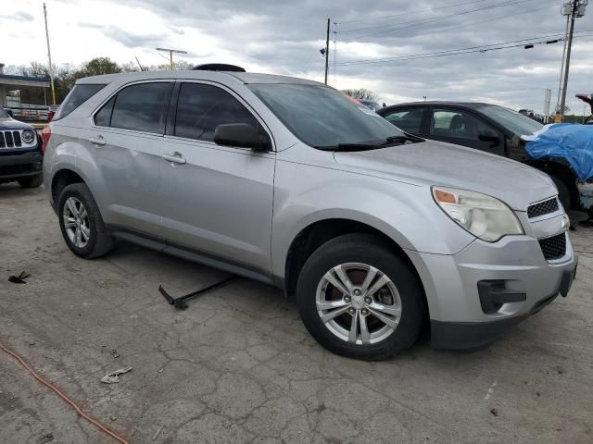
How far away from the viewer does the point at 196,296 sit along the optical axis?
399 cm

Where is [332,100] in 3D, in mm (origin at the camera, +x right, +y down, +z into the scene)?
(294, -1005, 3975)

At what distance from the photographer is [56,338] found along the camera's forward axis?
10.7ft

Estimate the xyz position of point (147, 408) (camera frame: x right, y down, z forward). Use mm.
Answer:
(-782, 982, 2535)

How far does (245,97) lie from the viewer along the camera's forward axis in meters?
3.48

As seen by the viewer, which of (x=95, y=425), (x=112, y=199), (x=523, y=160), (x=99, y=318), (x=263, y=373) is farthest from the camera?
(x=523, y=160)

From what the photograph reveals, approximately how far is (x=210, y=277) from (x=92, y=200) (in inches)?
52.5

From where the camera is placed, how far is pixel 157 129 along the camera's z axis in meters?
3.98

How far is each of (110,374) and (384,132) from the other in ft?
8.70

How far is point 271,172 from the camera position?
126 inches

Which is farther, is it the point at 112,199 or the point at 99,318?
the point at 112,199

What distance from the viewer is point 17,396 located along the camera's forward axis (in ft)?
8.61

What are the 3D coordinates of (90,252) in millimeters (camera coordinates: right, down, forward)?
(-2013, 303, 4707)

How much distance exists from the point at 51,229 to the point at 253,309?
3549 mm

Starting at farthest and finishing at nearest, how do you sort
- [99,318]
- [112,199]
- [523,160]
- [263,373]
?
[523,160] → [112,199] → [99,318] → [263,373]

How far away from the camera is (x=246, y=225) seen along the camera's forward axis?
3.34 meters

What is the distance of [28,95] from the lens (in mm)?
54281

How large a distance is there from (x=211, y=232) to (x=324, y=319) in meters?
1.11

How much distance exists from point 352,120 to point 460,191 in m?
1.38

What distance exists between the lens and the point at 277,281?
3.32 meters

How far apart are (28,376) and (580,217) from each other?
7337 millimetres

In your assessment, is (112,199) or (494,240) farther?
(112,199)
